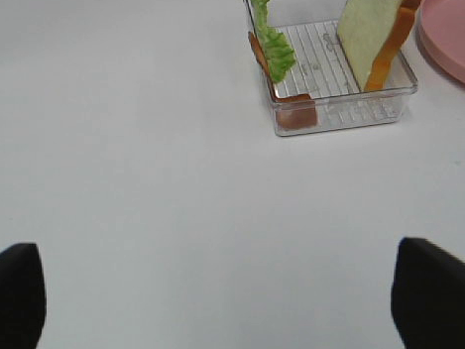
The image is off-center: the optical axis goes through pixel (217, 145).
Quick one: the bread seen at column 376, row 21 relative to the gripper fingertips, in centimetres, axes x right, y down, z forward?
15.1, -15.0, 34.6
I'm trying to figure out where the lettuce is compared to the tips of the gripper fingers. Can you give me x, y, z in centimetres? The axes follow the camera: x right, y down, z forward.
6.1, -12.9, 37.9
